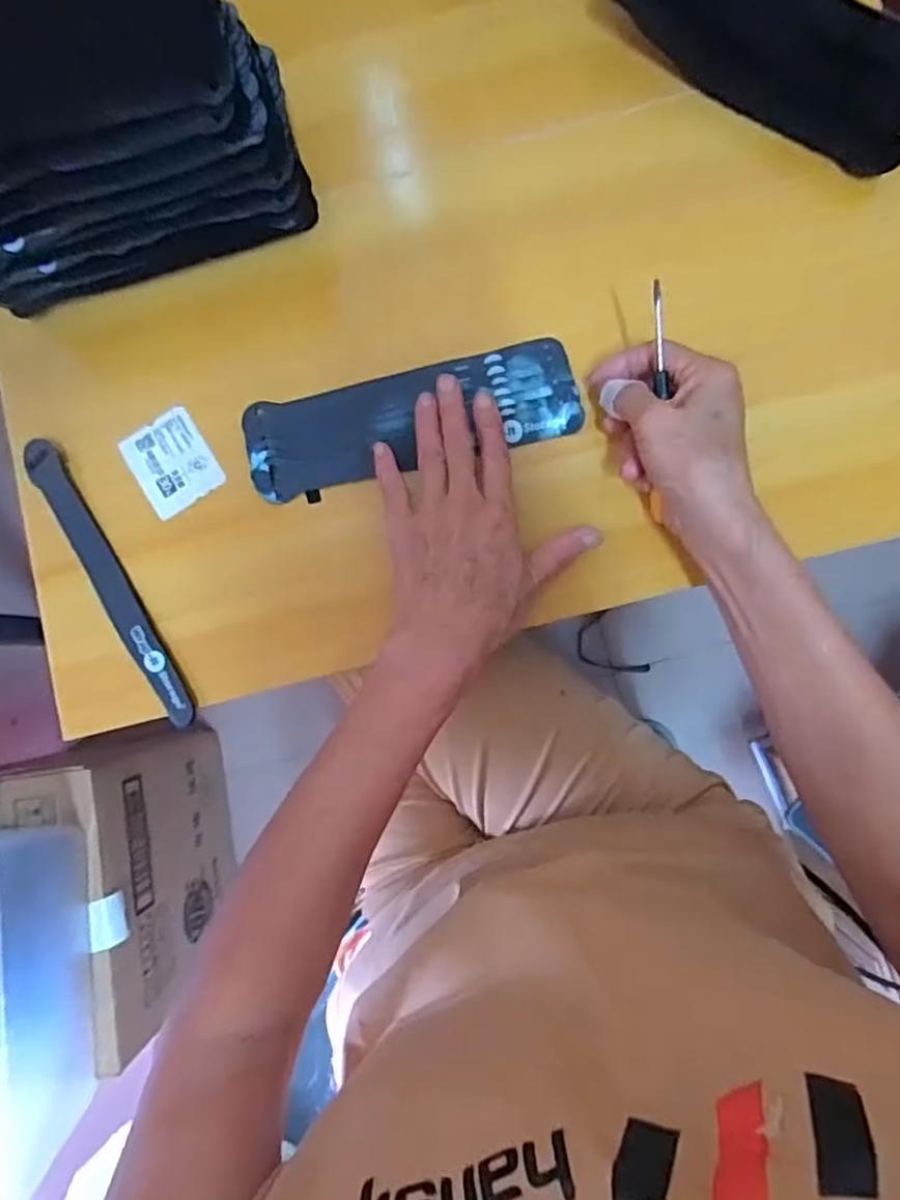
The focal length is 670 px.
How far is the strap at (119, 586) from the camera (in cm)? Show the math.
Edges: (32, 441), (189, 727)
True size ≈ 20.0 cm
Size in pixels = √((189 - 32)² + (727 - 441)²) = 326 px
Depth = focal length × true size / size in pixels = 670 × 20.0 / 326 = 41.1 cm
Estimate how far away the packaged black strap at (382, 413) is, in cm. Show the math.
Edges: (248, 461), (577, 387)
True size ≈ 20.6 cm
Size in pixels = √((577 - 248)² + (461 - 387)²) = 337 px
Depth = focal length × true size / size in pixels = 670 × 20.6 / 337 = 41.0 cm
